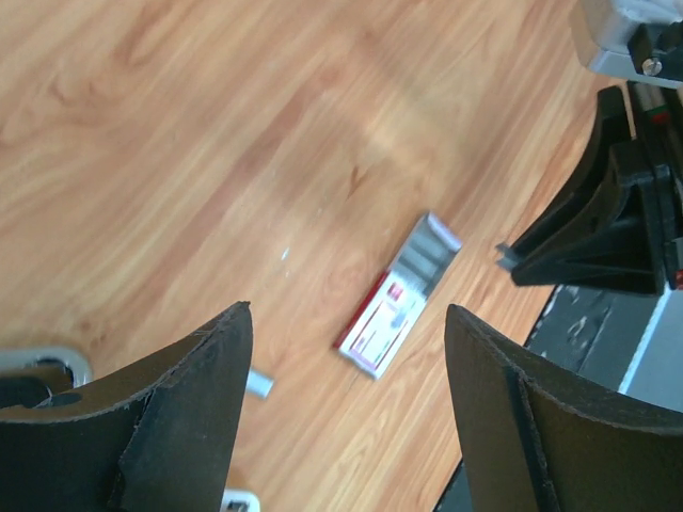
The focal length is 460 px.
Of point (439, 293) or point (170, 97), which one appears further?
point (439, 293)

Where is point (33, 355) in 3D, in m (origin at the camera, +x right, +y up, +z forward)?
(-0.165, -0.053, 0.248)

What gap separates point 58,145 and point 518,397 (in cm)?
27.7

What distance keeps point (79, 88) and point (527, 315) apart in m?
0.366

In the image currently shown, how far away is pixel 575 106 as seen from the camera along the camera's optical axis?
0.422 metres

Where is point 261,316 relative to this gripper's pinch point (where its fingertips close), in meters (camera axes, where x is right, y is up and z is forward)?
(-0.054, -0.021, 0.155)

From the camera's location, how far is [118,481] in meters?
0.063

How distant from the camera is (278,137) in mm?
312

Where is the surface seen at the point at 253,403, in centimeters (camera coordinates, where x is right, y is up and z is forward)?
(-5.7, -9.6, 30.0)

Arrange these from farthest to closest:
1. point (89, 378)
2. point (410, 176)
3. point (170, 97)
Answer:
point (410, 176) → point (170, 97) → point (89, 378)

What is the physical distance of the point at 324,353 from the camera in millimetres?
320

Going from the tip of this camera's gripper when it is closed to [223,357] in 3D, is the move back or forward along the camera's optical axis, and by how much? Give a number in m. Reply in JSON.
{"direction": "back", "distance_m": 0.037}

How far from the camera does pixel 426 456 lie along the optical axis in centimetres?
34.9

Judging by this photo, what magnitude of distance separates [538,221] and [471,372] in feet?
0.591

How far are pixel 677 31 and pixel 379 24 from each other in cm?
24.0

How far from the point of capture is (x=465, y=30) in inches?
14.77

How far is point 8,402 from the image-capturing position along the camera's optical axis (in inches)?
7.84

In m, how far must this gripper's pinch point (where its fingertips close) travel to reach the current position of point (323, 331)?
0.175

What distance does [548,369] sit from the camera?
93mm

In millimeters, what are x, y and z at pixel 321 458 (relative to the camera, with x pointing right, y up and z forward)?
(-14, -140, 316)

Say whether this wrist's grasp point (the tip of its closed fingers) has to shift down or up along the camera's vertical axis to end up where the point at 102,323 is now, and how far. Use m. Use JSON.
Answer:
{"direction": "down", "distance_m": 0.020}

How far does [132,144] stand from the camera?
10.91 inches

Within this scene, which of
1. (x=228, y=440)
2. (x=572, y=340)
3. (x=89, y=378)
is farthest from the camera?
(x=572, y=340)

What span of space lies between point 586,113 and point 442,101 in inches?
6.46

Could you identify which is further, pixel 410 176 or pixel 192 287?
pixel 410 176

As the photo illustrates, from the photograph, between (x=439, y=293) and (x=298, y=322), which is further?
(x=439, y=293)

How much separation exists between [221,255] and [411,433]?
192 mm
